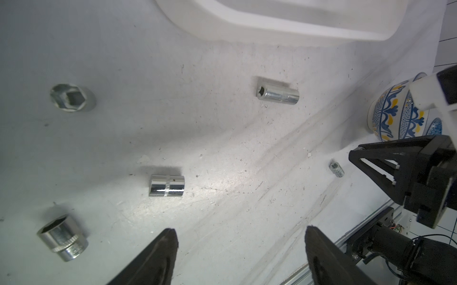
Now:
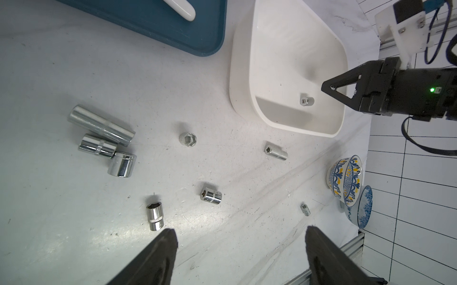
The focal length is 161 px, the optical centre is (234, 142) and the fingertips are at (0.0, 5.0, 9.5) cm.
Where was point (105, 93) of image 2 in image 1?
out of view
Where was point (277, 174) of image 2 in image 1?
[286, 128]
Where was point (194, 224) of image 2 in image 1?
[153, 228]
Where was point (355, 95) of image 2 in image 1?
out of view
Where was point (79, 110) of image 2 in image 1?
out of view
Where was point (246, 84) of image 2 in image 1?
out of view
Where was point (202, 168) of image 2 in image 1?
[141, 145]
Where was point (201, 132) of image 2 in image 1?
[113, 80]
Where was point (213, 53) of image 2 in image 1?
out of view
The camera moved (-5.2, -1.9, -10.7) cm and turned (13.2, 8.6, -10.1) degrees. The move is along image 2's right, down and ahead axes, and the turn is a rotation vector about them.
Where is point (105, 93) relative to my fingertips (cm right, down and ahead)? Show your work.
In image 1: out of view, so can't triangulate
Estimated depth ≈ 15.4 cm
Right of the camera ≈ -12.4 cm
Down from the camera ≈ -4.4 cm
Offset = (right, down, depth) - fingertips = (-12.4, -4.4, 15.4) - (0.0, 5.0, 9.5) = (-12.4, -9.4, 5.9) cm
Between the fingers? no
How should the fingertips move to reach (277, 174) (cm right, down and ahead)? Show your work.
In image 1: (286, 128)
Lens distortion: small
Without the rotation = (286, 128) rotated by (-13.2, -8.6, 10.1) degrees = (259, 172)
Shift in x = 259 - 277 = -18 px
Pixels from centre = 259 - 234 = 25 px
Depth = (focal length · move right - pixels from centre · move ahead) / shift = (161 · (-5.2) - 25 · (-10.7)) / (-18) = (-837.2 - (-267.5)) / (-18) = -569.7 / (-18) = 31.7 cm
Right of the camera ≈ 8.5 cm
Down from the camera ≈ 6.0 cm
Offset = (right, down, depth) - fingertips = (8.5, 6.0, 31.7) - (0.0, 5.0, 9.5) = (8.5, 1.0, 22.2) cm
Between the fingers? no
